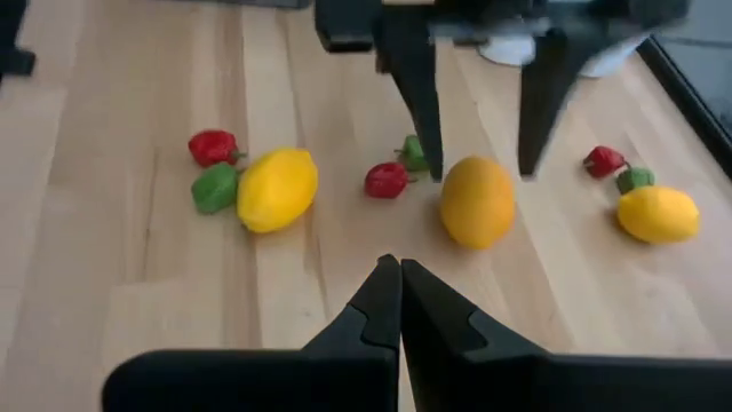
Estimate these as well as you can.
distance, fingertips to the round yellow fruit seen at <278, 182> (cm) ... 16.2
